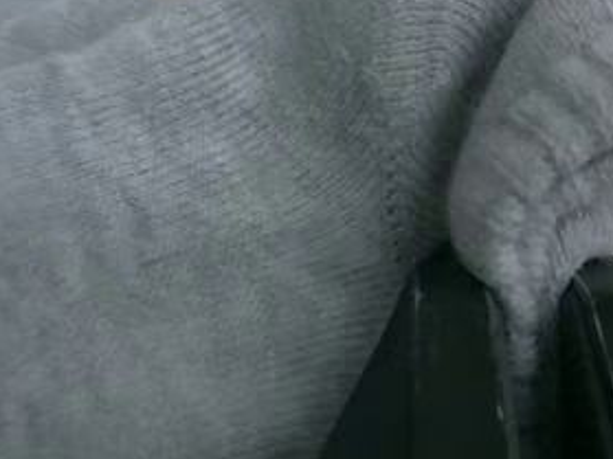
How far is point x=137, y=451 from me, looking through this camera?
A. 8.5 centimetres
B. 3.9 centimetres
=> A.
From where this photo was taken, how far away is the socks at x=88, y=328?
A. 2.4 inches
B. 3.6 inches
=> B.
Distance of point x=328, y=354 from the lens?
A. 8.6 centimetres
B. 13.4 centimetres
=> A.
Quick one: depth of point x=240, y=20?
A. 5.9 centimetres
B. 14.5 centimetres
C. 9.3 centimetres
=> C.
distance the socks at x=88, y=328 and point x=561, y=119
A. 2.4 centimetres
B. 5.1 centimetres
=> B.
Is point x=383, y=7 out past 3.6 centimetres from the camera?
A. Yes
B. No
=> A.
